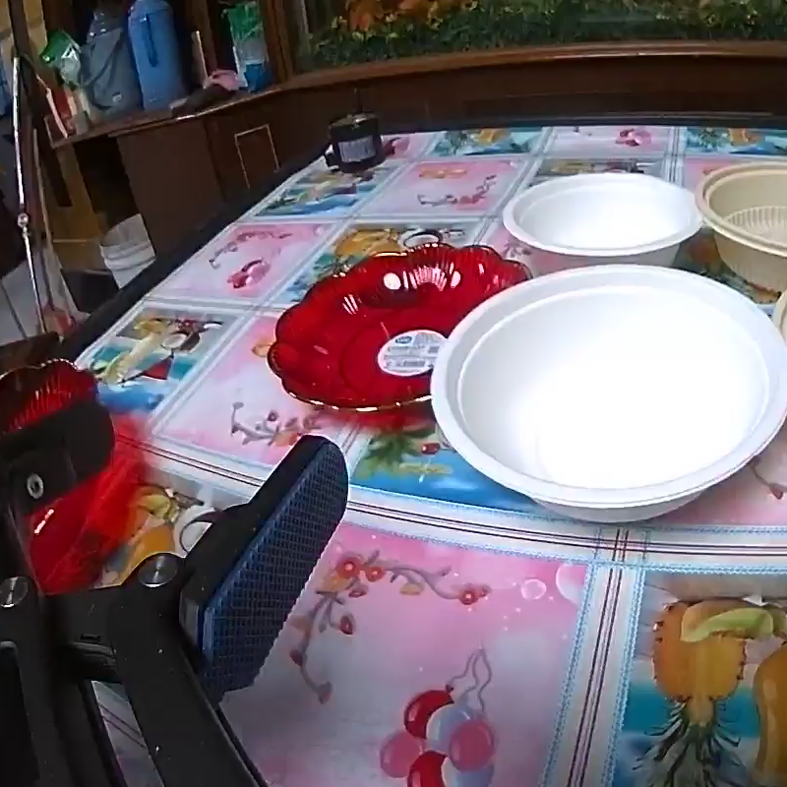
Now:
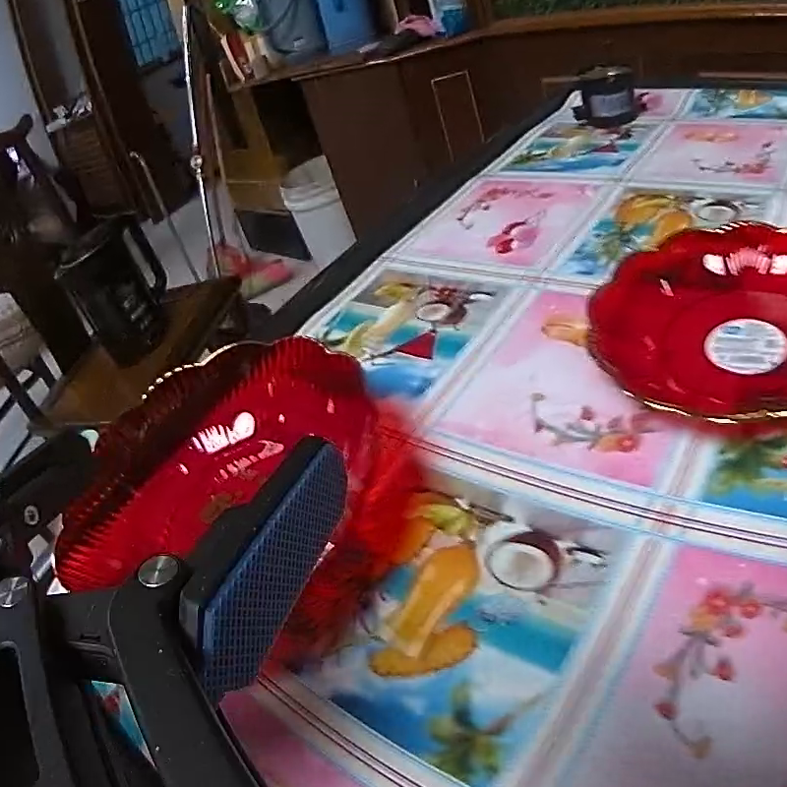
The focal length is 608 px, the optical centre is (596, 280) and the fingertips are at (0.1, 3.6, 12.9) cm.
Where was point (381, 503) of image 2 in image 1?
[112, 496]
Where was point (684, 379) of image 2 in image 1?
[354, 383]
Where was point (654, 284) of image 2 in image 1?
[340, 304]
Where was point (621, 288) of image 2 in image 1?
[308, 310]
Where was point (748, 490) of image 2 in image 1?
[388, 473]
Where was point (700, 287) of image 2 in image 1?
[384, 305]
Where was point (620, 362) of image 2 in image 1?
[297, 371]
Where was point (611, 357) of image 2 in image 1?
[288, 367]
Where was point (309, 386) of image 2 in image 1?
[67, 403]
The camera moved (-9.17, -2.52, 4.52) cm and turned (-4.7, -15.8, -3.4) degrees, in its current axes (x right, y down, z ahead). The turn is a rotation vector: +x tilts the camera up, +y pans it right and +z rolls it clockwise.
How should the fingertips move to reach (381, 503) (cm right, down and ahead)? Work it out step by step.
Match in image 1: (112, 496)
Lens distortion: too large to triangulate
Depth by eye ≈ 26.7 cm
Right of the camera ≈ -10.4 cm
Down from the camera ≈ 10.8 cm
From the fingertips = (right, down, depth) - fingertips = (-10.4, 10.8, 26.7) - (0.1, 3.6, 12.9) = (-10.5, 7.2, 13.8) cm
Would closing now pinch that exact spot? no
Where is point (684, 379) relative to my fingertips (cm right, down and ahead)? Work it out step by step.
Match in image 1: (354, 383)
Lens distortion: too large to triangulate
Depth by eye ≈ 30.8 cm
Right of the camera = (x - centre x) × depth / focal length = (684 - 596) × 30.8 / 608 = 4.5 cm
Down from the camera = (y - centre y) × depth / focal length = (379 - 280) × 30.8 / 608 = 5.0 cm
From the fingertips = (right, down, depth) - fingertips = (4.5, 5.0, 30.8) - (0.1, 3.6, 12.9) = (4.4, 1.4, 17.9) cm
Would closing now pinch that exact spot? no
